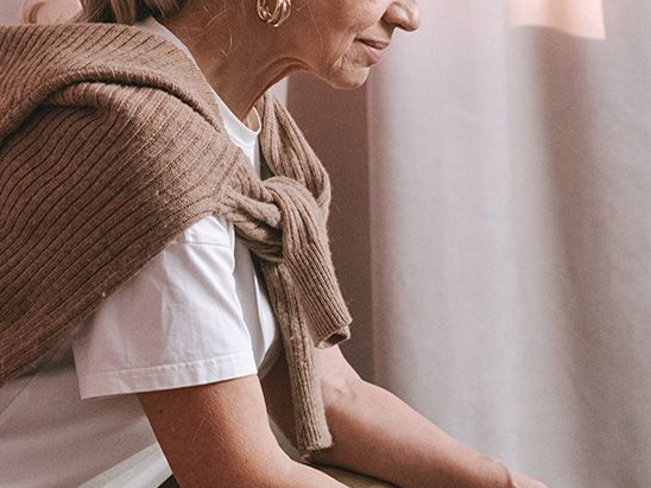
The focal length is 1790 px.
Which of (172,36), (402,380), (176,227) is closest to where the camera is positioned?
(176,227)

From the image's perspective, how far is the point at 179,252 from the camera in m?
1.35

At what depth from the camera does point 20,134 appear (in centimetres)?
141

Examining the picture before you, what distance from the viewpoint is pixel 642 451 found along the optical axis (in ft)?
7.98

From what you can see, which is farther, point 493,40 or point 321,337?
point 493,40

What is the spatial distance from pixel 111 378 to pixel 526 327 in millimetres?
1190

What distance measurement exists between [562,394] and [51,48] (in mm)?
1223

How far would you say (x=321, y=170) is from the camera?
1858 millimetres

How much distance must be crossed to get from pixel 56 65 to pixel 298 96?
115cm

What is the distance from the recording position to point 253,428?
1.37 m

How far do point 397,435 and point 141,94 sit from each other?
549 mm

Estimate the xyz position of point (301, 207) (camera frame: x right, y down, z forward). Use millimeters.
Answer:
(-21, -31, 1519)

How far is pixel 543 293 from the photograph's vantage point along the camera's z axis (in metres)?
2.47

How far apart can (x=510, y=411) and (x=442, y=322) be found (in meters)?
0.15

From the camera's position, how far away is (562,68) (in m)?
2.46

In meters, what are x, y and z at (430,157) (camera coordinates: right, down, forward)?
(0.14, -0.11, 2.40)

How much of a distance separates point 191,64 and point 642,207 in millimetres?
1041

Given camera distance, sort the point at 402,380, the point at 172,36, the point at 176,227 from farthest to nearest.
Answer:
the point at 402,380 → the point at 172,36 → the point at 176,227

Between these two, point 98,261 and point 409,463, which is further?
point 409,463

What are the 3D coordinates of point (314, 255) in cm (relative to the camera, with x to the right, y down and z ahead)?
(-1, 1, 151)

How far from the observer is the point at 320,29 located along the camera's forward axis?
163 centimetres

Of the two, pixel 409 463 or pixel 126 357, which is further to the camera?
pixel 409 463

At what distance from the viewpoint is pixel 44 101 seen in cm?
139
